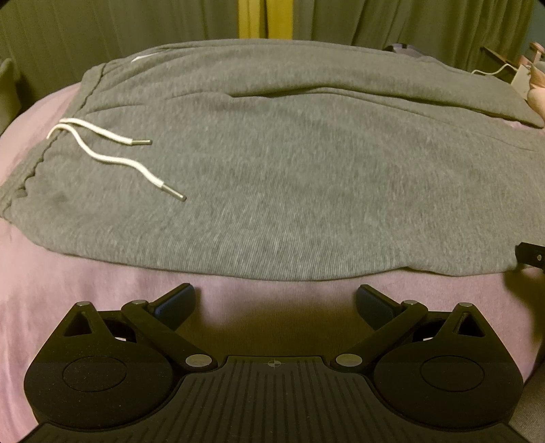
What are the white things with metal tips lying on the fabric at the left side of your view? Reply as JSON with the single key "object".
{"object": "drawstring"}
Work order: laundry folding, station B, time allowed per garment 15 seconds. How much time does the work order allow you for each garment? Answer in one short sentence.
The work order allows 15 seconds per garment.
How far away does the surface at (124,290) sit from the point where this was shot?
Approx. 15.9 cm.
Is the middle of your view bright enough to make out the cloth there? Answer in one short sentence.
Yes, the cloth in the middle is well lit and clearly visible.
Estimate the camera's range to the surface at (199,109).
Approx. 24.0 cm.
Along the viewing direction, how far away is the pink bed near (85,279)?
Approx. 16.1 cm.
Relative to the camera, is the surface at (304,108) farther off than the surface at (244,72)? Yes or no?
No.
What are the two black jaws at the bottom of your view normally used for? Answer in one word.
Gripping
